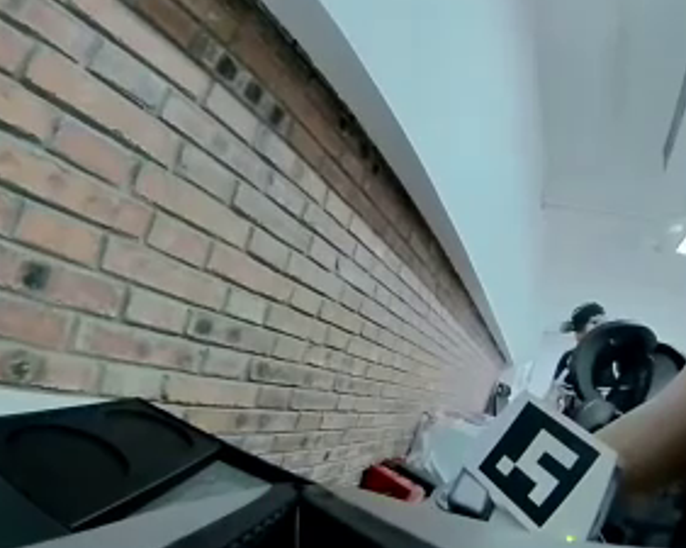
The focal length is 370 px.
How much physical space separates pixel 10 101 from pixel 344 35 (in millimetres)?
496

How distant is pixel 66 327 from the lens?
40.7 cm

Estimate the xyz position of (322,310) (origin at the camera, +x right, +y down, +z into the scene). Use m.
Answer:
(-0.050, 0.090, 0.908)

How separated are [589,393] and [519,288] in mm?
2655

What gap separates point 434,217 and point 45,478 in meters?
1.174

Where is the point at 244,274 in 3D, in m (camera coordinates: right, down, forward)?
(-0.183, -0.002, 0.668)

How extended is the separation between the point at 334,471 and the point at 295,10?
1.259 metres

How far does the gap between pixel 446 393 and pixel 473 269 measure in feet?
3.283

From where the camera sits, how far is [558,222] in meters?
3.729

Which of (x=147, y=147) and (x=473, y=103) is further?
(x=473, y=103)

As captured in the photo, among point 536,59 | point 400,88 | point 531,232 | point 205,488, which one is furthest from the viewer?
point 531,232

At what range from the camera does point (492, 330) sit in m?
2.627

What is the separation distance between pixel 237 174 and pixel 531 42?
7.646 ft

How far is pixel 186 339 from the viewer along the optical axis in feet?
1.896

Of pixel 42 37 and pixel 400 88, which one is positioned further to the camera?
pixel 400 88

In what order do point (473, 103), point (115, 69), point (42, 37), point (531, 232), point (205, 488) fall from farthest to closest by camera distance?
point (531, 232), point (473, 103), point (115, 69), point (42, 37), point (205, 488)

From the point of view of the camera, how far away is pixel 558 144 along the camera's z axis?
9.560 feet

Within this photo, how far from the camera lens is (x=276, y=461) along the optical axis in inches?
33.52

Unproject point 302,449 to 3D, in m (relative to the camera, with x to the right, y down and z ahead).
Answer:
(-0.104, 0.487, 0.948)

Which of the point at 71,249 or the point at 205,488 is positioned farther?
the point at 71,249

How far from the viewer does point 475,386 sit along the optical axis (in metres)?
2.923

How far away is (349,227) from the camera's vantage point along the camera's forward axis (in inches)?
37.09

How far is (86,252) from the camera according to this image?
419 mm
